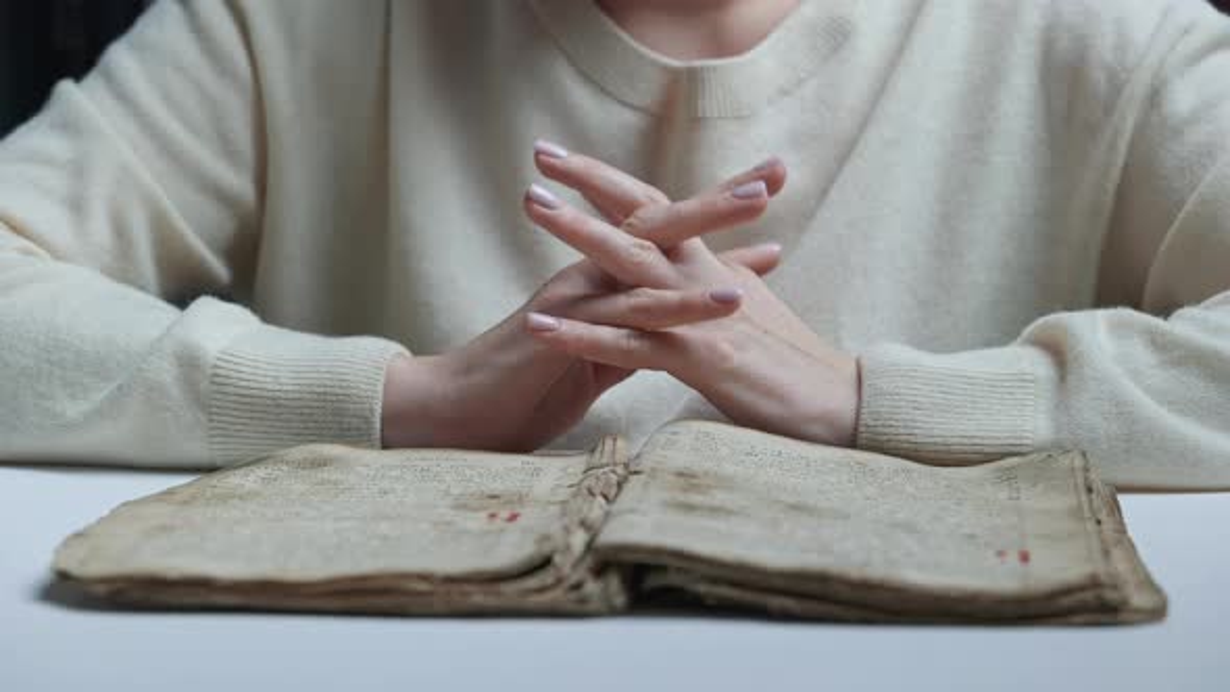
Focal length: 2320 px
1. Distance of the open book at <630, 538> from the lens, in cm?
70.8 cm.
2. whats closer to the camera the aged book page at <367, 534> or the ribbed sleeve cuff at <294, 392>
The aged book page.
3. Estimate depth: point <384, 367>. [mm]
935 mm.
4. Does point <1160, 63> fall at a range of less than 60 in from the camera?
Yes.
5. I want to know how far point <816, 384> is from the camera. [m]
0.911 m.
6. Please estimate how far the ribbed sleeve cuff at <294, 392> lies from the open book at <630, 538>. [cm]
25.7 cm.
